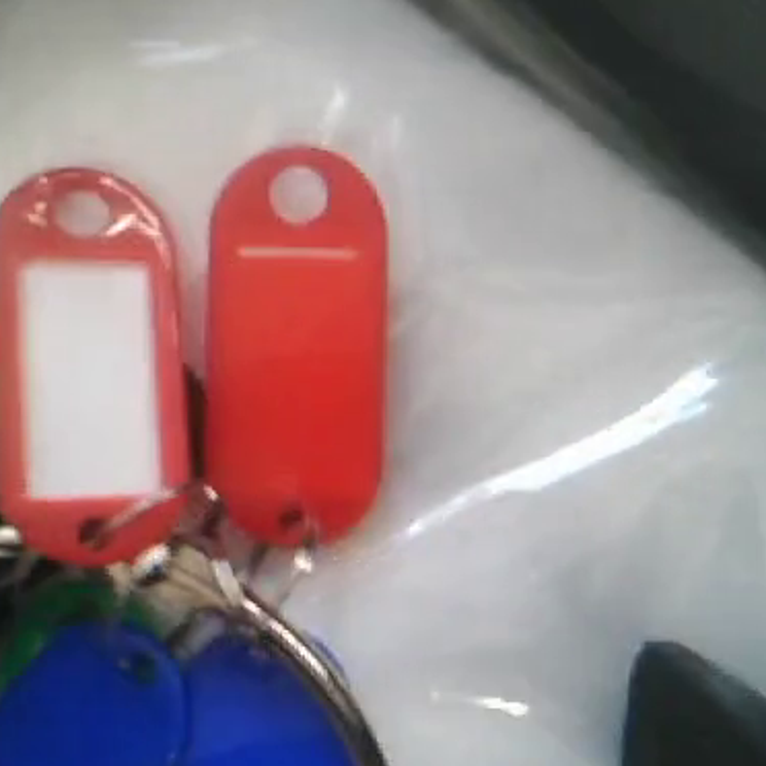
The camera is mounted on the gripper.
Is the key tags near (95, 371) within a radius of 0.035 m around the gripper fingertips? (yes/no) No
